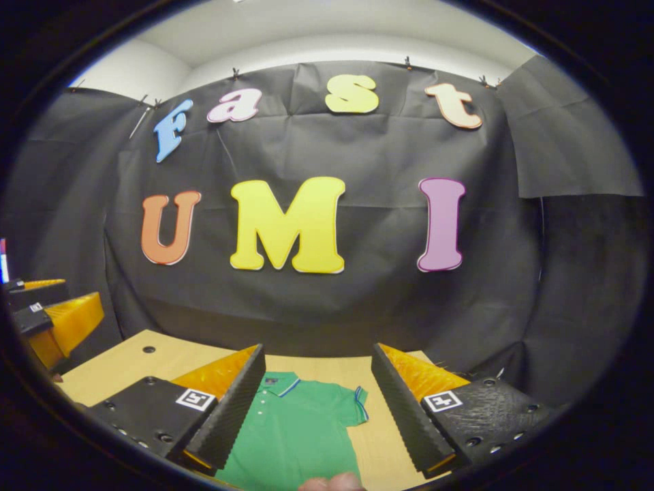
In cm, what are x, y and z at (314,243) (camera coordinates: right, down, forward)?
(-3.6, -0.8, 62.7)

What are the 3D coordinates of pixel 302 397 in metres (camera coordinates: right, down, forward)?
(-0.061, 0.440, 0.428)

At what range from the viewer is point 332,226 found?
0.627 m

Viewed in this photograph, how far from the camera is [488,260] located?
1.947ft

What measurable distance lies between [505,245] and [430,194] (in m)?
0.359

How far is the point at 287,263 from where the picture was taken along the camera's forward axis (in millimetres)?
634

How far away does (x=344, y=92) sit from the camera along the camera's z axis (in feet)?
2.212

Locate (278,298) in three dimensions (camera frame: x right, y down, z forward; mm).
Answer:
(-145, 179, 625)

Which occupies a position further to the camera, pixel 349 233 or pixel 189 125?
pixel 189 125

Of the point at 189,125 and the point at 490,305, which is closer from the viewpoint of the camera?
the point at 490,305

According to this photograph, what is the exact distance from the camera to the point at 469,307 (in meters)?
0.617

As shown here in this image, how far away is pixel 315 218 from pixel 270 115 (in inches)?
20.33

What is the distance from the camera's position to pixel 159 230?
645 millimetres

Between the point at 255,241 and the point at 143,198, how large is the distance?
59.8 centimetres

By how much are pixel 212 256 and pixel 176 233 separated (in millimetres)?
187

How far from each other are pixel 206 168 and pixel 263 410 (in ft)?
2.877

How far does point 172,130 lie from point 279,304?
1.015 m

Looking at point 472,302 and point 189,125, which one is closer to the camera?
point 472,302

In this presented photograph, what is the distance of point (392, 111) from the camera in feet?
2.179

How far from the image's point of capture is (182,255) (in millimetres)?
635

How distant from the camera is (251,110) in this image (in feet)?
2.267
